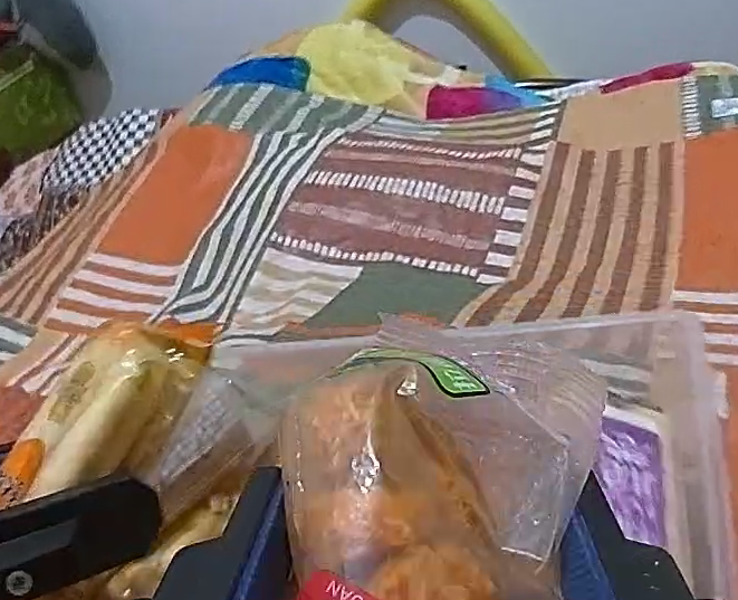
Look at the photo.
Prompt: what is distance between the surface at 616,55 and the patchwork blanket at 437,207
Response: 108.6 cm.

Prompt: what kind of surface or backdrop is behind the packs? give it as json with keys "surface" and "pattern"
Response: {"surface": "cloth or blanket", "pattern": "multicolored patchwork with stripes"}

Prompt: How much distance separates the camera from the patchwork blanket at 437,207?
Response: 55.8 cm.

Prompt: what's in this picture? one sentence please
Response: a gripper is holding a clear plastic pack of orange-brown food, with another pale yellow pack beside it, a clear plastic container behind, and a colorful patchwork cloth in the background.

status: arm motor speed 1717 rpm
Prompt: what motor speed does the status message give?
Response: the arm motor speed is 1717 rpm.

